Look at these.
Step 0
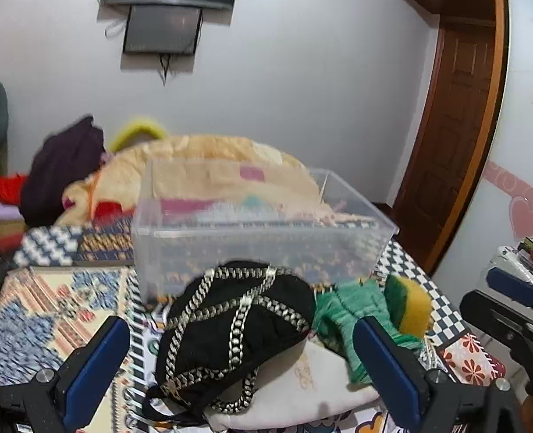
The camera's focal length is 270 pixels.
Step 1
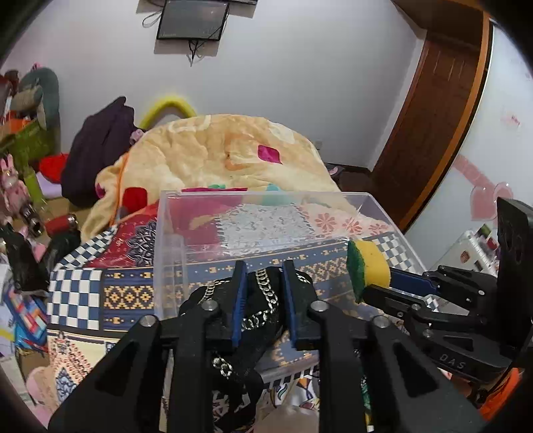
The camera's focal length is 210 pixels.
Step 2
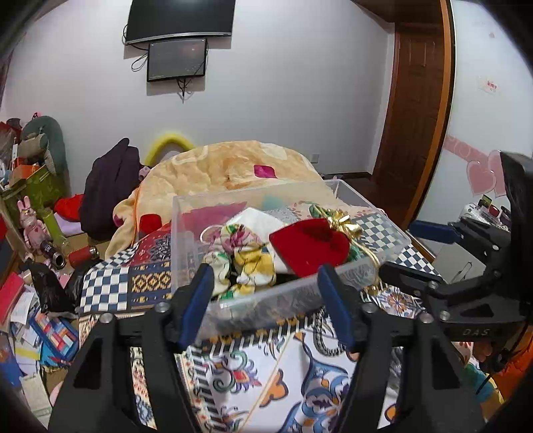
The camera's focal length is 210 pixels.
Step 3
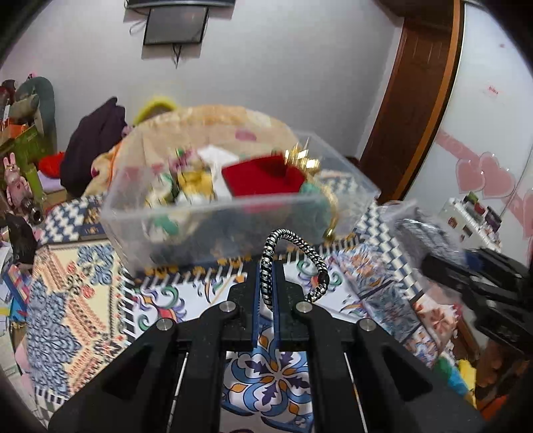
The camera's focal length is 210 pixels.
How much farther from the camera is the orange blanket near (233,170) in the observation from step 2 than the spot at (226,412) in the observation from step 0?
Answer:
603 millimetres
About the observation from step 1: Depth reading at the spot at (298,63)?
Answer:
1189 millimetres
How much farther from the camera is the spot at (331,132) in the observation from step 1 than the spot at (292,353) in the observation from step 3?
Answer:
1613 millimetres
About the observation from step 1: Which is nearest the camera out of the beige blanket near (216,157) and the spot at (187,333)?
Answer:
the spot at (187,333)
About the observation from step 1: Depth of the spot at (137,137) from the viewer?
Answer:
615 millimetres
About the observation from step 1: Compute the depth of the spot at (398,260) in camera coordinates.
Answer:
208 millimetres
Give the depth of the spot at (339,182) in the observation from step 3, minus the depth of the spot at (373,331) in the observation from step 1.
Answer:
192 millimetres
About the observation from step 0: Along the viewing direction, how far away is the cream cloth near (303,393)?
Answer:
137 millimetres
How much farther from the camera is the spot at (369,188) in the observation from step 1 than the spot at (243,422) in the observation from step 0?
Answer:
1916 millimetres
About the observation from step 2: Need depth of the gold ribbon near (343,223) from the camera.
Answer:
202 millimetres
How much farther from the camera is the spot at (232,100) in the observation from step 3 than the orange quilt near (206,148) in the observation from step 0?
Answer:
545 millimetres
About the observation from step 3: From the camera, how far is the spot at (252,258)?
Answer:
201 millimetres
